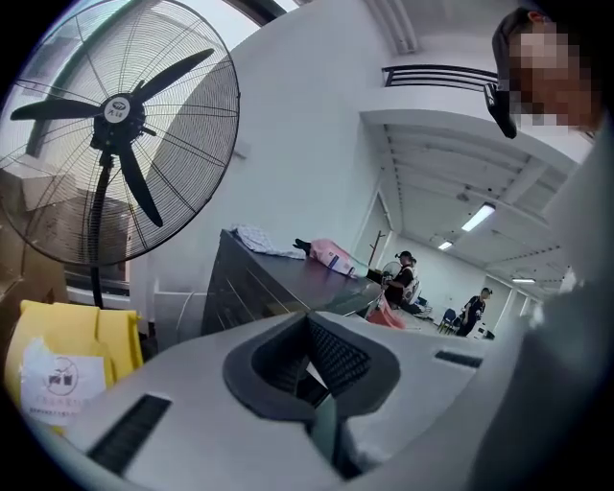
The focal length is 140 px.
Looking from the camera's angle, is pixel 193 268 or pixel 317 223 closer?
pixel 193 268

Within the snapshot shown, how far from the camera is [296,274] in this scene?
355 millimetres

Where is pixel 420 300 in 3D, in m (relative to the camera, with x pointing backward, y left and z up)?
(-4.040, -3.913, -1.952)

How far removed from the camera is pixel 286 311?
24.3 centimetres

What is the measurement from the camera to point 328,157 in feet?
3.735

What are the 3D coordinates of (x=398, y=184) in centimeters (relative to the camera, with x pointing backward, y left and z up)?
(-271.5, -199.7, 129.9)

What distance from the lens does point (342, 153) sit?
4.093 feet

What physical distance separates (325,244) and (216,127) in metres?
0.595

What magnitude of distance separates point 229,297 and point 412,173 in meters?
3.102

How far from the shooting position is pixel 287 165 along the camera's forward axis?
889 millimetres

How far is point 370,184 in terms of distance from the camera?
6.588 ft

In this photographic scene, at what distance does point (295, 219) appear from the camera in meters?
1.116

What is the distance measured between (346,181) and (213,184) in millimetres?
1382

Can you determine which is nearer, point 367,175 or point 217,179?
point 217,179

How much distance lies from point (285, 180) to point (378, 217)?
2.864 metres

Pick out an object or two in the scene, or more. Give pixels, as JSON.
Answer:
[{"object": "standing fan", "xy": [115, 125]}]

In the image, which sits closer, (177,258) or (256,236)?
(256,236)

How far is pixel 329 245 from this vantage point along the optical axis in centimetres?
59.0
